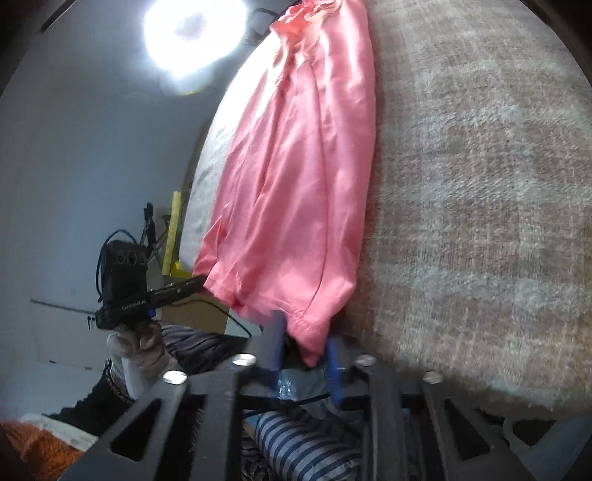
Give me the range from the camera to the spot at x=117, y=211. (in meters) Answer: Roughly 1.789 m from the viewpoint.
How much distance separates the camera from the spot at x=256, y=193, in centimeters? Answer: It's 20.1 cm away.
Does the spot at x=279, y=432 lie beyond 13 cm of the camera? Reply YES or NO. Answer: YES.
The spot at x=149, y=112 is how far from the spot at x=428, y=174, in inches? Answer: Best guess: 109.9 in.
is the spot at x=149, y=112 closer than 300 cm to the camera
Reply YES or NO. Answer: YES.
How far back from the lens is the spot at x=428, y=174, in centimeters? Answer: The spot at x=428, y=174 sits about 9.2 cm away.
